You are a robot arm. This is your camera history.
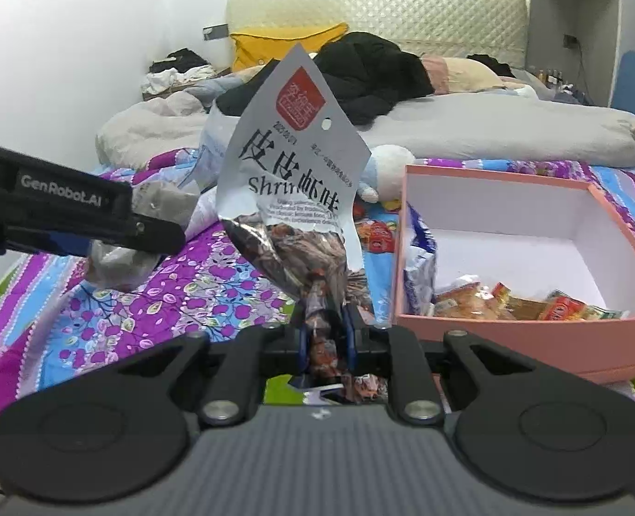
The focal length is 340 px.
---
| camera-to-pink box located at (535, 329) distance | 9.9 inches |
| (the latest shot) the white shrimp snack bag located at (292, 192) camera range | 5.7 inches |
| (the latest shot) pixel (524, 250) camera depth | 19.2 inches |
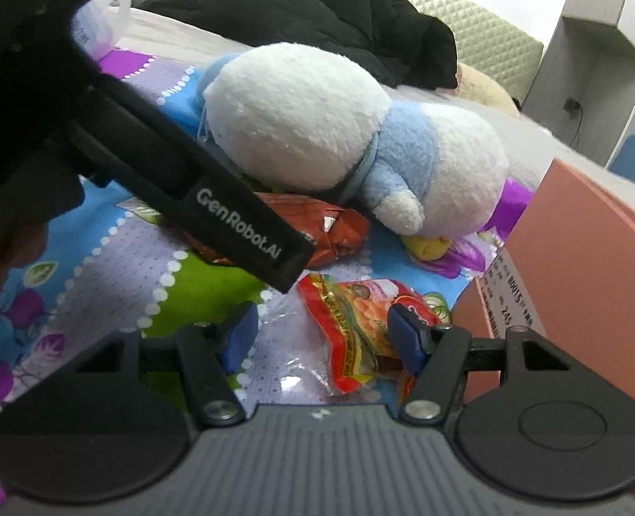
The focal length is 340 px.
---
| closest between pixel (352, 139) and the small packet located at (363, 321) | the small packet located at (363, 321) |
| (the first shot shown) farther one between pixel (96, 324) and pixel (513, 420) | pixel (96, 324) |
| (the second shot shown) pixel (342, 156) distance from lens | 8.2 inches |
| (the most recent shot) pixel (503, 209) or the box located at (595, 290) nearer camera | the box located at (595, 290) |
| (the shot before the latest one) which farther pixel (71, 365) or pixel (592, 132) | pixel (592, 132) |
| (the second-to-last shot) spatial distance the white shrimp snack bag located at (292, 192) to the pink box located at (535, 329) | 9.6 inches |
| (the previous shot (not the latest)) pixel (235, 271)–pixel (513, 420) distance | 19.5 inches |
